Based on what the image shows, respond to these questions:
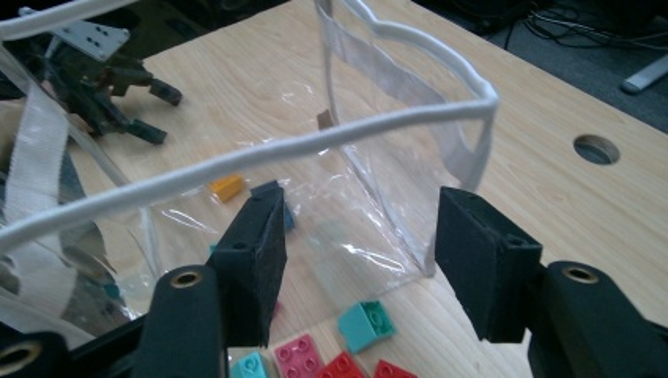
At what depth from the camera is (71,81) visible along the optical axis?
37.3 cm

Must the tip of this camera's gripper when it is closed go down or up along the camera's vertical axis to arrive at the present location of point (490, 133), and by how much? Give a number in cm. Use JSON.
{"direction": "up", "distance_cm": 3.5}

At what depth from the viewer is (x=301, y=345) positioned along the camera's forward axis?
0.28 metres

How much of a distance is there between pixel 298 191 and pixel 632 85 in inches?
63.56

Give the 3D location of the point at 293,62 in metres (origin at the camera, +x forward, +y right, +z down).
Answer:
(0.528, -0.061, -0.196)

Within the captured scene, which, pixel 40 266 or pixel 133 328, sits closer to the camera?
pixel 133 328

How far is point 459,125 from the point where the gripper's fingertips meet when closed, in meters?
0.11

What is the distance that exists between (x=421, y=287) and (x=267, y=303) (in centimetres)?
26.6

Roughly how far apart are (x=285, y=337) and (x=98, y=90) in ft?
1.14

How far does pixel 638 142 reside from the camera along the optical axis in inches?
15.94

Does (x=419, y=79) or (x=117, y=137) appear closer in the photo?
(x=419, y=79)

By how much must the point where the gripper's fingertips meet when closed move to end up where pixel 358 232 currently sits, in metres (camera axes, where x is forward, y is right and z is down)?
(0.240, 0.017, 0.038)

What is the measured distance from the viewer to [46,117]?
9.31 inches

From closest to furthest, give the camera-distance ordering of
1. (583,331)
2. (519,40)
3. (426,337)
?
1. (583,331)
2. (426,337)
3. (519,40)

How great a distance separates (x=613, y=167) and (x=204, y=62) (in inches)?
22.52

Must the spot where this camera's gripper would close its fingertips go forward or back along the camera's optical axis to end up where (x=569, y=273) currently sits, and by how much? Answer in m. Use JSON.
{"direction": "back", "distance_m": 0.047}

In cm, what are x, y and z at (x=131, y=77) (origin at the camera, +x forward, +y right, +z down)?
(43.8, -26.0, -14.3)

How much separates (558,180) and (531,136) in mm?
68

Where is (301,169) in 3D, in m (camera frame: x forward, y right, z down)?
(0.403, -0.037, -0.023)

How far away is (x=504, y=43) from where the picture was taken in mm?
1604

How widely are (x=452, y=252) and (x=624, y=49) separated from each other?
204.7cm

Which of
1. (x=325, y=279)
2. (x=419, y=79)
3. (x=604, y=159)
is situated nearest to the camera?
(x=419, y=79)

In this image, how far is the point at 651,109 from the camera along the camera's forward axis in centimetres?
131.1

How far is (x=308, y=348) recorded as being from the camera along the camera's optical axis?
0.28 meters

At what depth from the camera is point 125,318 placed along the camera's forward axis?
31.0cm

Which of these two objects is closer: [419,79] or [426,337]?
[419,79]

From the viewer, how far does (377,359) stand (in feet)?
0.93
